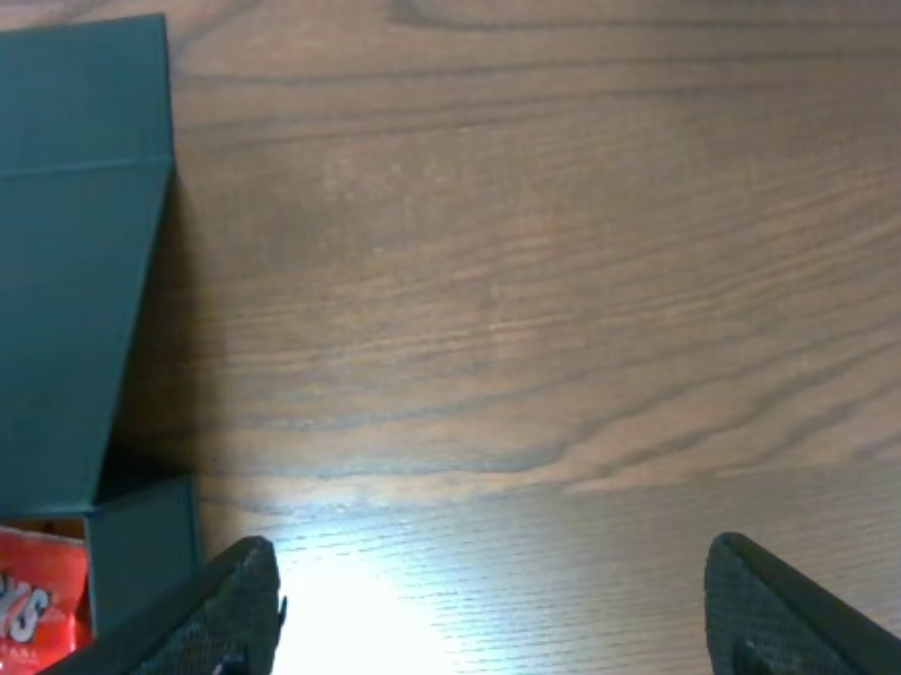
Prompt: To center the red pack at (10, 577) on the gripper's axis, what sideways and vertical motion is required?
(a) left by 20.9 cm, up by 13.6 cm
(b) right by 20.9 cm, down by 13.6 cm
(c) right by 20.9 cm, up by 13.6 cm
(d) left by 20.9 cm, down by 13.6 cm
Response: d

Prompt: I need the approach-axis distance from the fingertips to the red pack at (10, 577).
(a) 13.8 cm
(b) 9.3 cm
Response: a

